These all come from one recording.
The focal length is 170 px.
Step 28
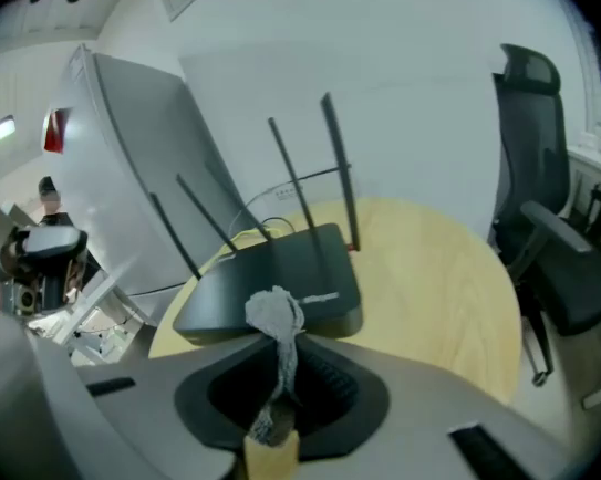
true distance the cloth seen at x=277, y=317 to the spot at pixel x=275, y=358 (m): 0.026
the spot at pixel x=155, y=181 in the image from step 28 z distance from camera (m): 0.377
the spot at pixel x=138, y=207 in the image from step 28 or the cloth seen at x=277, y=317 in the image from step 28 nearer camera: cloth seen at x=277, y=317 in the image from step 28
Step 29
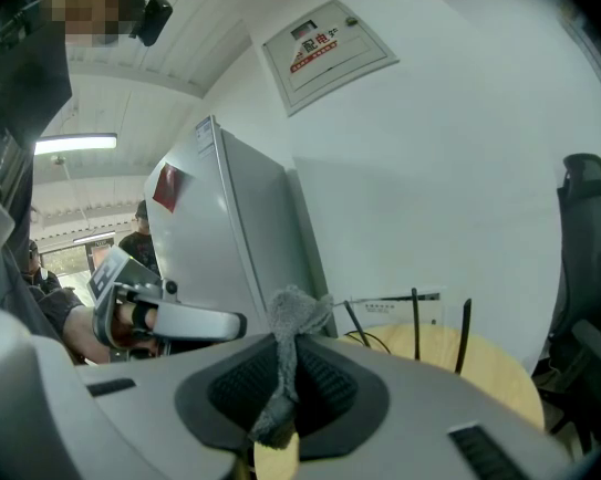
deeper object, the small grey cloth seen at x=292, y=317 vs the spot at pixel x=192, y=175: spot at pixel x=192, y=175
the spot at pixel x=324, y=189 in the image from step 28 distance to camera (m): 0.502
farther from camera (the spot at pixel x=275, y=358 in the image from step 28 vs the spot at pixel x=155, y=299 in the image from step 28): spot at pixel x=155, y=299 in the image from step 28
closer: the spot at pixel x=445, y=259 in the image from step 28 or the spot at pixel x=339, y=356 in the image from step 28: spot at pixel x=339, y=356 in the image from step 28
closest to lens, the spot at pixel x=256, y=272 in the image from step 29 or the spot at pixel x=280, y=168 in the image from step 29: spot at pixel x=256, y=272 in the image from step 29
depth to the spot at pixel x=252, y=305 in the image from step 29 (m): 0.431
